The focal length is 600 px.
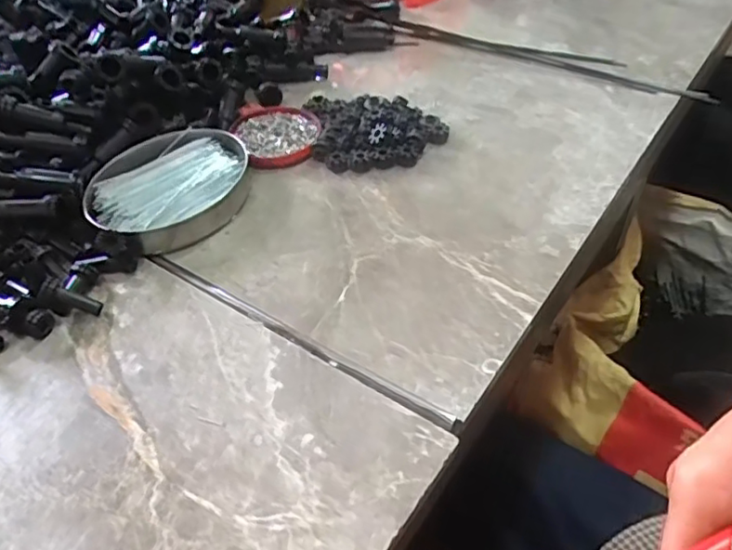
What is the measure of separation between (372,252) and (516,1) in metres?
0.471

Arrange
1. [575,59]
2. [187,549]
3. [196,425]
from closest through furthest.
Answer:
[187,549], [196,425], [575,59]

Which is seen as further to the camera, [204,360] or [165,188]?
[165,188]

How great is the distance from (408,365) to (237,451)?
4.34 inches

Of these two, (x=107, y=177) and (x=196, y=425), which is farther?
(x=107, y=177)

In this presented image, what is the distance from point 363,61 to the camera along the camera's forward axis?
63.5 centimetres

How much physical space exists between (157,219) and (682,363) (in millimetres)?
463

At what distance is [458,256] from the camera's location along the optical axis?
42.8 cm

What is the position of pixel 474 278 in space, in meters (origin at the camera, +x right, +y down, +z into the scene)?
(0.074, 0.002, 0.412)

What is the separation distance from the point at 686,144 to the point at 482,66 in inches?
11.10

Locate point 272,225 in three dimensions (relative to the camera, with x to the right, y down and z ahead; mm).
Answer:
(-71, -38, 460)

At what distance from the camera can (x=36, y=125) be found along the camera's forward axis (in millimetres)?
470

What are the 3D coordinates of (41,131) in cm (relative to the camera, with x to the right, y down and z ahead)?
(-25.3, -11.2, 46.9)

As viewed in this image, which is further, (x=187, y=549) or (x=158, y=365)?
(x=158, y=365)

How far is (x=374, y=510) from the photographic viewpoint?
301 millimetres

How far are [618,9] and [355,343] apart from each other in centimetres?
55.0

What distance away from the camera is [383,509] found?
0.991ft

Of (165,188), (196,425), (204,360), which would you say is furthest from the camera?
(165,188)

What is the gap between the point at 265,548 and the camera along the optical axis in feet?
0.953

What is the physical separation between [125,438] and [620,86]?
1.699 ft

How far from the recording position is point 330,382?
0.360 meters

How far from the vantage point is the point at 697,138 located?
0.714m

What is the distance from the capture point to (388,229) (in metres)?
0.452
